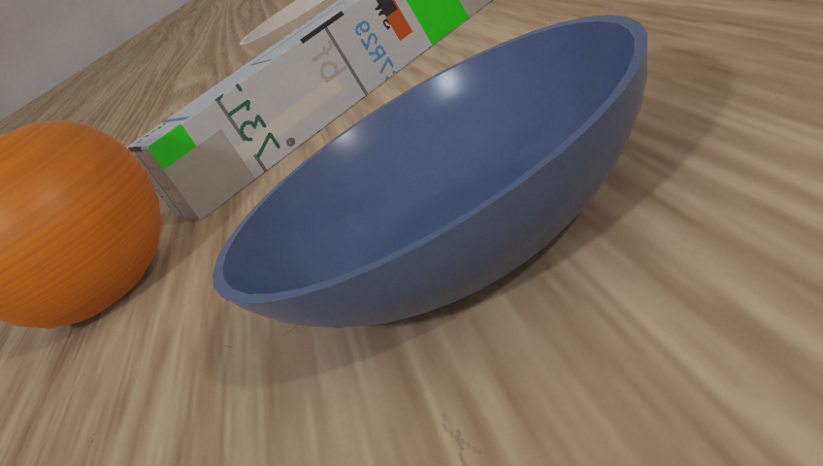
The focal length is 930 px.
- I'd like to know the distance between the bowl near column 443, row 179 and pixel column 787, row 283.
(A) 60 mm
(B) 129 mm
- (B)
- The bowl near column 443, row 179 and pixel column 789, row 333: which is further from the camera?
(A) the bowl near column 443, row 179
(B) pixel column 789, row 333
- (A)
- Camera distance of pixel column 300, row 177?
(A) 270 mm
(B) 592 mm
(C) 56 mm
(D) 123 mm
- (A)
